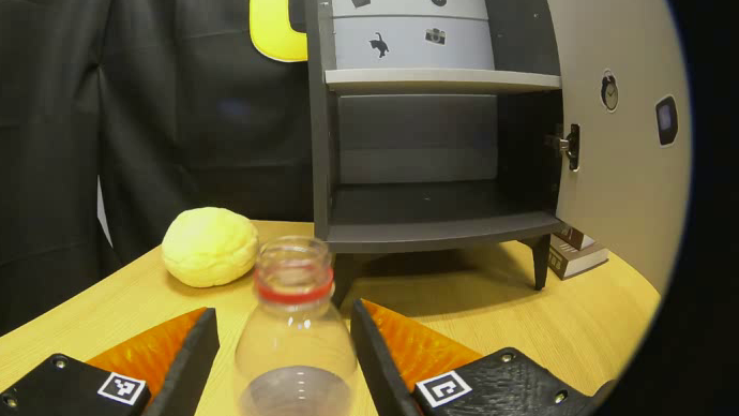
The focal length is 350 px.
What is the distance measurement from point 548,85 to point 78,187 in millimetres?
1223

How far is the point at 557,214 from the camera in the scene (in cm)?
43.8

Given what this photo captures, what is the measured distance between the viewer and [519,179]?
1.938 ft

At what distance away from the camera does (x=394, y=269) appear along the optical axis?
0.603 m

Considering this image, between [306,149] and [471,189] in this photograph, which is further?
[306,149]

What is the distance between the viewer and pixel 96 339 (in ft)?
1.071

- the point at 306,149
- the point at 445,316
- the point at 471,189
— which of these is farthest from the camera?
the point at 306,149

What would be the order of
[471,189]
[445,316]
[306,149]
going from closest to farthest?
[445,316] → [471,189] → [306,149]

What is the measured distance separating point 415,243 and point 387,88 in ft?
0.748

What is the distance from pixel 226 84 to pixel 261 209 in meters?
0.422

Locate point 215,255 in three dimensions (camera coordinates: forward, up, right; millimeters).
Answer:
(518, -98, -246)

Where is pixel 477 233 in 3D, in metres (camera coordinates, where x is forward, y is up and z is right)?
(0.415, -0.040, 0.136)

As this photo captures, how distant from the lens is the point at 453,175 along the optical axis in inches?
28.35

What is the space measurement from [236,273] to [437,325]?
1.139 feet

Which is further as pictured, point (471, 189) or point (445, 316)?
point (471, 189)

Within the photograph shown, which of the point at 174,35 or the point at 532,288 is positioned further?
the point at 174,35

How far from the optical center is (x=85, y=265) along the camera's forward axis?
0.821 metres

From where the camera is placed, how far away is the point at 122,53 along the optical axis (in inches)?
30.34

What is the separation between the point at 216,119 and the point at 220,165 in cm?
15.2

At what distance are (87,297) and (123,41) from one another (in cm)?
94.3

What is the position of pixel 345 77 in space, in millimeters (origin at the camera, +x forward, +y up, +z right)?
(359, 166, -23)

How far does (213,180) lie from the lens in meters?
0.905

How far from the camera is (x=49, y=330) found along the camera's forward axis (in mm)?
299
